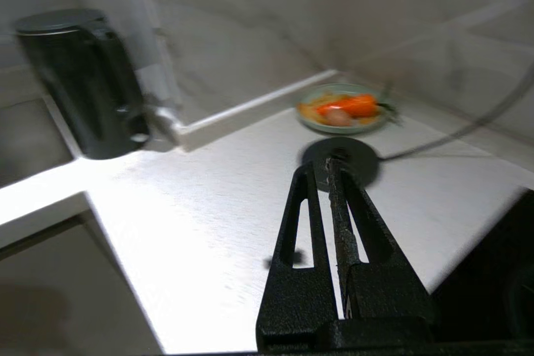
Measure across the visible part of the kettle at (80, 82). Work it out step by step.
Physical size ≈ 14.4 cm
Edge pixels: (51, 98), (129, 58)
Size in the image = √((129 - 51)² + (98 - 58)²) = 88 px
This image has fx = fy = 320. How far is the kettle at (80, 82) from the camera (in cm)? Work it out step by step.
Depth = focal length · physical size / size in the image = 320 · 14.4 / 88 = 52.4 cm
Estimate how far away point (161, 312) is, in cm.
36.7
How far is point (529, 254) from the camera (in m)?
0.410
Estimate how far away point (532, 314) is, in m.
0.351
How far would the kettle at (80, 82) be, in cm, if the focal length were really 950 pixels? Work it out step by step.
Depth = focal length · physical size / size in the image = 950 · 14.4 / 88 = 155.5 cm
